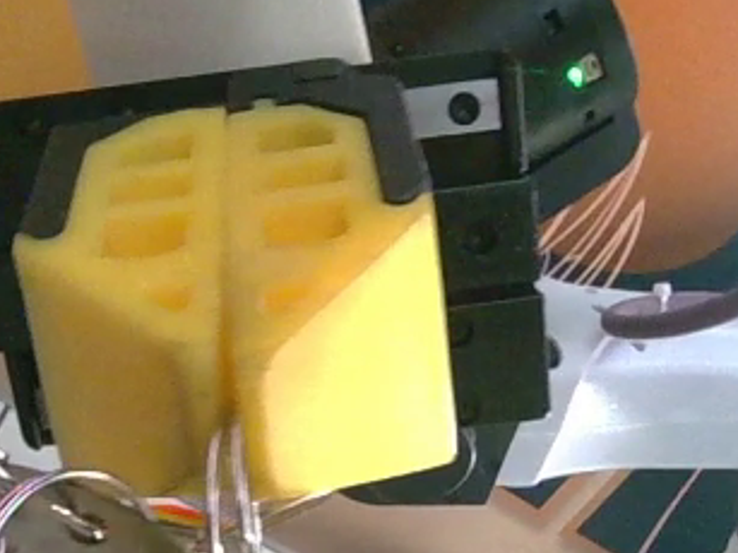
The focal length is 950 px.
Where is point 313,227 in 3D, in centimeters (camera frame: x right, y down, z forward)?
(-0.7, -0.6, 11.6)

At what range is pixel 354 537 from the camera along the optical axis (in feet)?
2.786

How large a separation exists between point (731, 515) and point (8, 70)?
0.715m

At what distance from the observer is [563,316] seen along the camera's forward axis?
31.7 cm

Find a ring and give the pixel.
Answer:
[239, 539]

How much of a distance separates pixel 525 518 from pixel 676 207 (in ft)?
0.998

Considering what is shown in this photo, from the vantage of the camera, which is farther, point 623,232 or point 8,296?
point 623,232

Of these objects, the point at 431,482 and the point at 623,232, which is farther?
the point at 623,232

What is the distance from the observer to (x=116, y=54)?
173mm

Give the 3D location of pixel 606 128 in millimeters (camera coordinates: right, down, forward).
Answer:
(62, -38, 256)

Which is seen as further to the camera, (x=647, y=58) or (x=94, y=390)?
(x=647, y=58)

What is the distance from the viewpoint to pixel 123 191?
124 millimetres

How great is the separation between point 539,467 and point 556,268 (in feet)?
1.548

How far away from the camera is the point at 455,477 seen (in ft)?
0.901

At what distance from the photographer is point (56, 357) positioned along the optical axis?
0.109 m

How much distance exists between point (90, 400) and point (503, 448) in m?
0.200

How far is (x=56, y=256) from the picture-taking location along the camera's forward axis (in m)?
0.109

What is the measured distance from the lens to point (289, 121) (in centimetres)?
13.7
